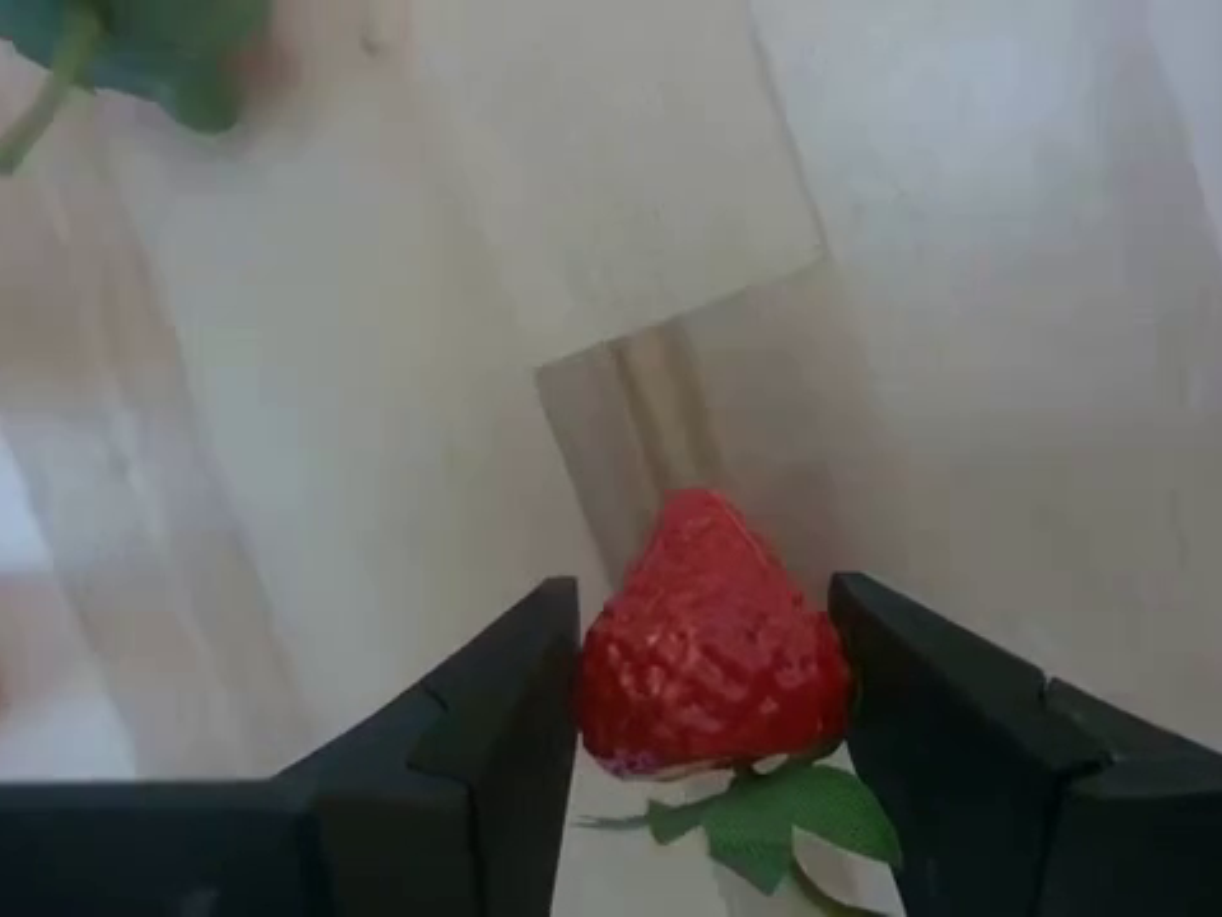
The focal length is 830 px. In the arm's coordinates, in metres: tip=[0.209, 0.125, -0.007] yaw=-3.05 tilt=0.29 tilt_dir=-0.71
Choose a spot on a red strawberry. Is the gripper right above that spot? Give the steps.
Red strawberry: at (711, 671)
Where the gripper would land: (707, 604)
Error right in the picture: about 0.002 m
Error up in the picture: about -0.002 m
Picture right, in the arm's axes = (cos(yaw), sin(yaw)) = (cos(-3.05), sin(-3.05)) = (-0.996, -0.091)
Picture up, in the arm's axes = (-sin(yaw), cos(yaw)) = (0.091, -0.996)
Move = error right * picture right + error up * picture up = 0.002 * (-0.996, -0.091) + (-0.002) * (0.091, -0.996) = (-0.002, 0.002) m
Target = tip + move = (0.209, 0.125) + (-0.002, 0.002) = (0.207, 0.127) m
Length of the move = sqrt((-0.002)^2 + 0.002^2) = 0.003 m
Lined up (within 0.02 m)? 0.003 < 0.02, so yes
